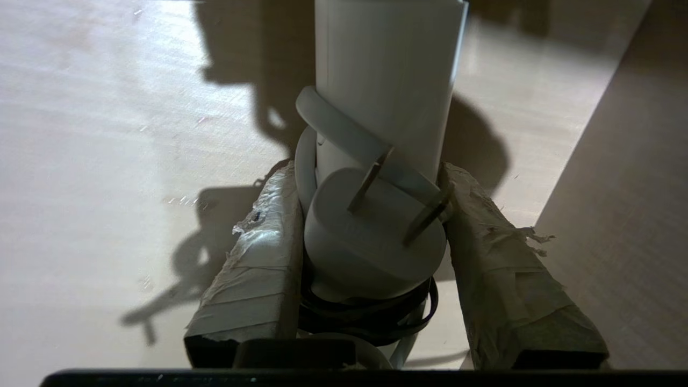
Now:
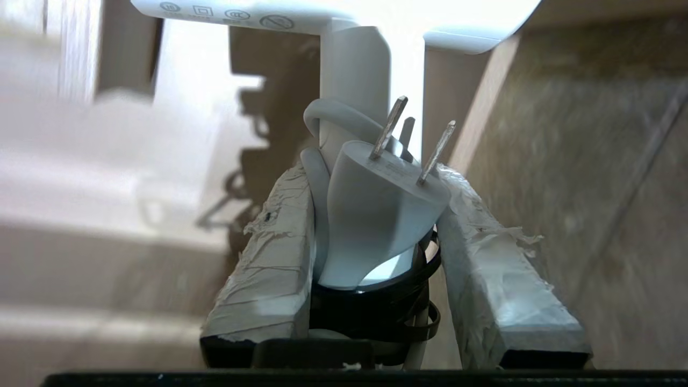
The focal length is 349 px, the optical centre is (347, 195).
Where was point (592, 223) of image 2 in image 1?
out of view
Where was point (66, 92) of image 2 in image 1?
out of view
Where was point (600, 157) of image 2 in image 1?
out of view
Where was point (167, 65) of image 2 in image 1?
out of view
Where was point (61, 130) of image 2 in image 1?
out of view
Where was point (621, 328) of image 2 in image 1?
out of view
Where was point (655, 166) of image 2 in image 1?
out of view
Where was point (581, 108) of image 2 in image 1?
out of view
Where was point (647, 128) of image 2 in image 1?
out of view
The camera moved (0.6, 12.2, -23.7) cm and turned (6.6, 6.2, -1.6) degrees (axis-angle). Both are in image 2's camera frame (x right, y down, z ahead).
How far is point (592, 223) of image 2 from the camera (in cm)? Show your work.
In image 1: out of view, so can't triangulate
Estimated depth ≈ 26.2 cm
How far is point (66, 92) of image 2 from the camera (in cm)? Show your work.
In image 1: out of view, so can't triangulate
Estimated depth ≈ 26.9 cm
